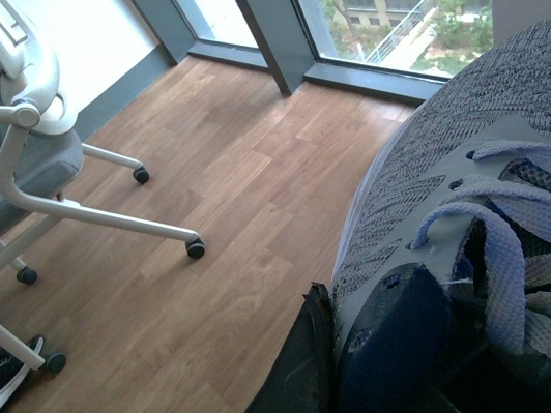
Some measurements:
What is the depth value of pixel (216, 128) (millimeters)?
Depth: 1570 millimeters.
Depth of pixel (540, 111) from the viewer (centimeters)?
The camera is 11.8 centimeters from pixel (540, 111).
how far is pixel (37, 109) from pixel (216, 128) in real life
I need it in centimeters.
About 80.9 centimeters, straight-line.
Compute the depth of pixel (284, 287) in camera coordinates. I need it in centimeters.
I'd say 99.3 centimeters.
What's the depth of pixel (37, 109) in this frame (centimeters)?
Approximately 80.4 centimeters.
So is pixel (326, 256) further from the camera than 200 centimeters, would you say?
no
